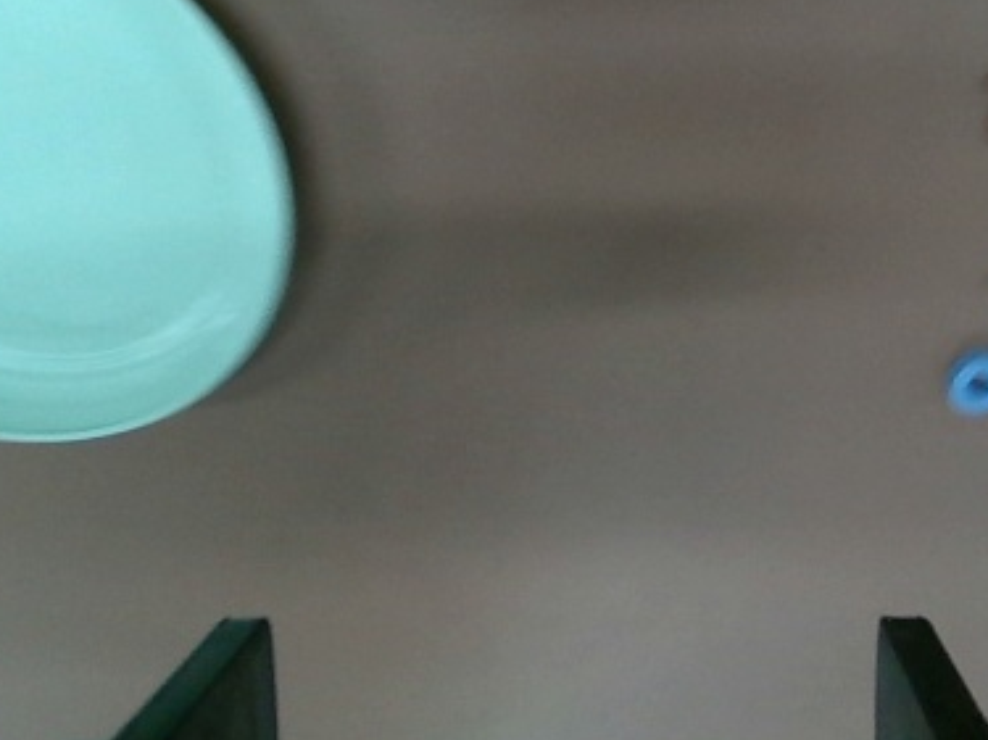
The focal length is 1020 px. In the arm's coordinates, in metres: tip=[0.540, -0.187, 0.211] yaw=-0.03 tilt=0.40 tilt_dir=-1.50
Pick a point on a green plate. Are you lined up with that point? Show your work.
Green plate: pixel (46, 217)
Spot straight below the gripper: (584, 142)
Offset right in the picture ≈ -0.189 m
Offset up in the picture ≈ -0.018 m
Picture right, in the arm's axes = (cos(yaw), sin(yaw)) = (cos(-0.03), sin(-0.03)) = (1.000, -0.030)
Picture up, in the arm's axes = (-sin(yaw), cos(yaw)) = (0.030, 1.000)
Move = offset right × picture right + offset up × picture up = -0.189 × (1.000, -0.030) + (-0.018) × (0.030, 1.000) = (-0.190, -0.012) m
Target = tip + move = (0.540, -0.187) + (-0.190, -0.012) = (0.350, -0.199) m
Distance to move = √((-0.190)² + (-0.012)²) = 0.190 m
Lined up (within 0.02 m)? 0.190 ≥ 0.02, so no
